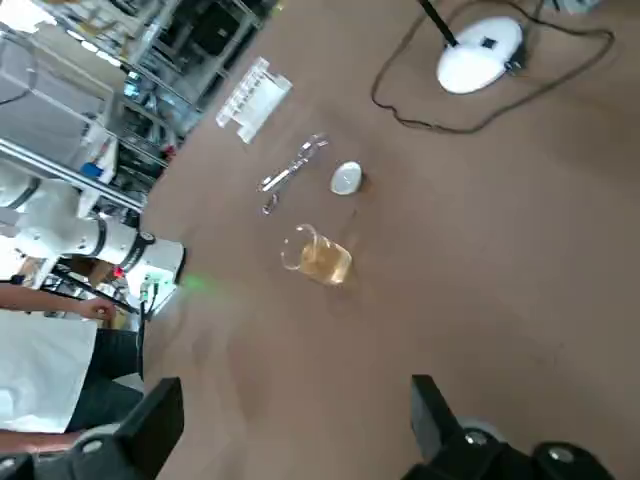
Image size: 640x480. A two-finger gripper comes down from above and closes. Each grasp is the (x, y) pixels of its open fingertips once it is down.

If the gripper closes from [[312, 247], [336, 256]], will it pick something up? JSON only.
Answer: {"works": true}

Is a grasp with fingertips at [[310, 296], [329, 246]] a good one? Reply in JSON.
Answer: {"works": false, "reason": "finger_hits_object"}

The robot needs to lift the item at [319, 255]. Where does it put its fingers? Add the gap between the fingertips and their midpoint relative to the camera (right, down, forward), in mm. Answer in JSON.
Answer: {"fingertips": [[308, 281], [329, 233]], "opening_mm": 87, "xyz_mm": [-3, 26, 639]}

